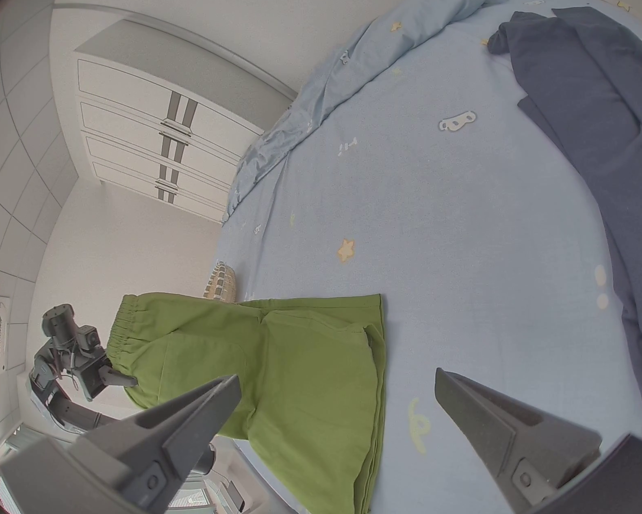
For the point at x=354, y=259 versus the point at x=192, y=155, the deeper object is the point at x=192, y=155.
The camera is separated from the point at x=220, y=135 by 1.29 m.
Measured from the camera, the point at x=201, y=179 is 1.74 m away.
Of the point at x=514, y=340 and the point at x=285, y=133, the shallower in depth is the point at x=514, y=340.
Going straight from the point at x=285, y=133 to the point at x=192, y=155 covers 1.23 m.
